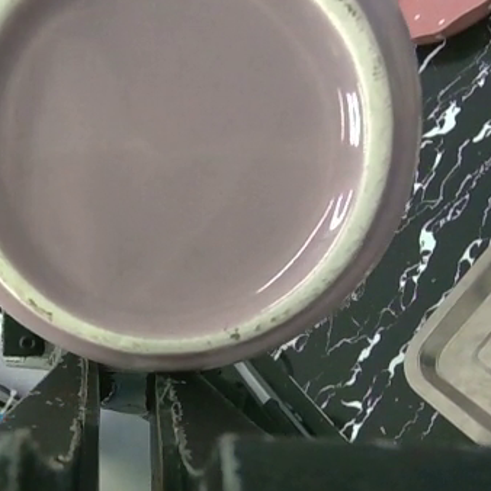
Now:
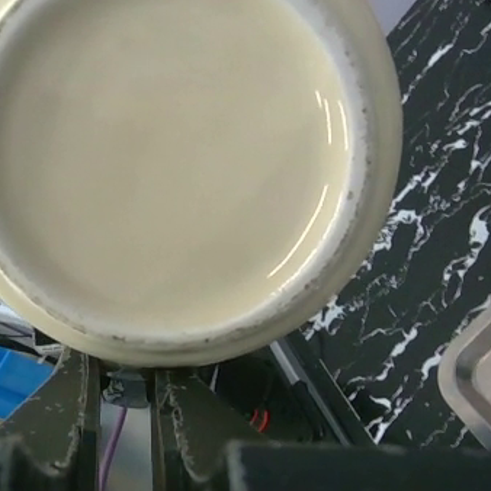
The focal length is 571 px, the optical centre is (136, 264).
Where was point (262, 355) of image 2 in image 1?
[233, 377]
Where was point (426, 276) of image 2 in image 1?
[384, 286]
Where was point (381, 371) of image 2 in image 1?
[350, 376]
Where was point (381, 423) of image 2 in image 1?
[354, 424]
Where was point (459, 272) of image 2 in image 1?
[413, 278]
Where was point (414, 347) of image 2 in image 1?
[379, 350]
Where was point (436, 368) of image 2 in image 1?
[402, 364]
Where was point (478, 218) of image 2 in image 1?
[425, 230]
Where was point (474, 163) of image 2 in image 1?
[416, 185]
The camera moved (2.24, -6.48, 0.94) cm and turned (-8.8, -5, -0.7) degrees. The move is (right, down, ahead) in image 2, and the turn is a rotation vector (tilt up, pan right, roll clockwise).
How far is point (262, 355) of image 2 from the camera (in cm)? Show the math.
Match in image 1: (233, 377)
Lens distortion: small
With the camera's turn undone = (233, 377) rotated by (8.8, 5, 0.7) degrees = (282, 291)
Disparity in y = 291 - 355 = -64 px
Pixels from centre = 291 - 264 = 27 px
Depth = (focal length * move down - pixels from centre * move ahead) / disparity = (571 * (-6.48) - 27 * 0.94) / (-64) = (-3700.08 - 25.38) / (-64) = -3725.46 / (-64) = 58.2 cm
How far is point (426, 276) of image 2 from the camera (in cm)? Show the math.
Match in image 1: (384, 286)
Lens distortion: small
With the camera's turn undone = (384, 286) rotated by (8.8, 5, 0.7) degrees = (448, 200)
Disparity in y = 200 - 276 = -76 px
Pixels from centre = 200 - 264 = -64 px
Depth = (focal length * move down - pixels from centre * move ahead) / disparity = (571 * (-6.48) - (-64) * 0.94) / (-76) = (-3700.08 - (-60.16)) / (-76) = -3639.92 / (-76) = 47.9 cm
